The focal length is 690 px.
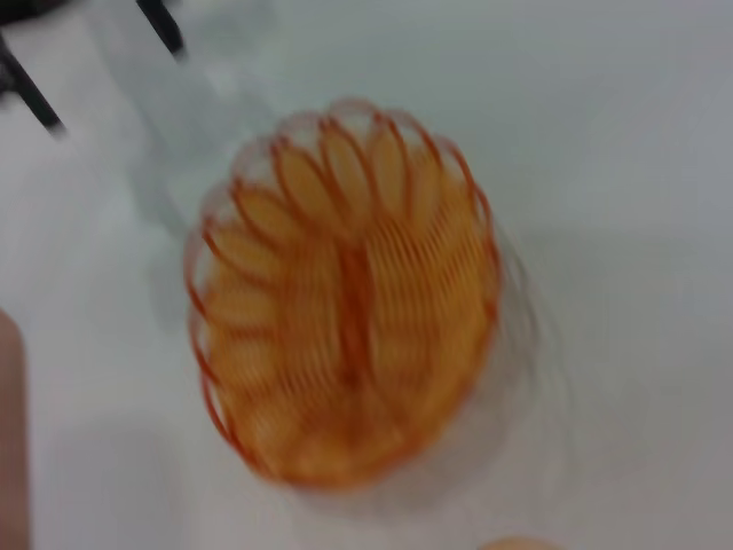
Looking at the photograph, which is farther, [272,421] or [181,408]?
[181,408]

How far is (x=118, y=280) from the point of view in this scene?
392 mm

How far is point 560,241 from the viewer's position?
1.171 feet

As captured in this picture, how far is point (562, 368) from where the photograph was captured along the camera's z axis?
0.318 meters

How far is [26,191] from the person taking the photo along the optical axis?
44.3 cm

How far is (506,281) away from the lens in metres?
0.347

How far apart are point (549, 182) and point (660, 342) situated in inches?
4.24

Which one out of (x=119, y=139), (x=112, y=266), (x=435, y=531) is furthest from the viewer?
(x=119, y=139)

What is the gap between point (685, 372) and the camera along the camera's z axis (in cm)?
30.7

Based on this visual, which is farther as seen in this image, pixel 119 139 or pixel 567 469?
pixel 119 139

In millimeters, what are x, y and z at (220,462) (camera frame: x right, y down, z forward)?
(-71, 85, 322)

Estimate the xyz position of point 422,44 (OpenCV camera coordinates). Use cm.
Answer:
(3.1, -15.2, 45.5)

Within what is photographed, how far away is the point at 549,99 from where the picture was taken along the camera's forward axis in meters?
0.411

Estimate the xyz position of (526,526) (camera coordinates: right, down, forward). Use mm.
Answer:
(62, 101, 283)

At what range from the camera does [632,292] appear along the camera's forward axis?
332 millimetres

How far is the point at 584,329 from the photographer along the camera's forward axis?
326 millimetres

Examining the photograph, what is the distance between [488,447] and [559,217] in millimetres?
131

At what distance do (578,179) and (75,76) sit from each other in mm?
357

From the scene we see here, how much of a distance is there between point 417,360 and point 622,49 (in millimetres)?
246

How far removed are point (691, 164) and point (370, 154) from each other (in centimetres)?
16.9

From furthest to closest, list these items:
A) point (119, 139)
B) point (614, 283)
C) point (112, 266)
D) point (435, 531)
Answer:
1. point (119, 139)
2. point (112, 266)
3. point (614, 283)
4. point (435, 531)

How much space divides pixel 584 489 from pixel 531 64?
260mm

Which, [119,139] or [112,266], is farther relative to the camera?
[119,139]
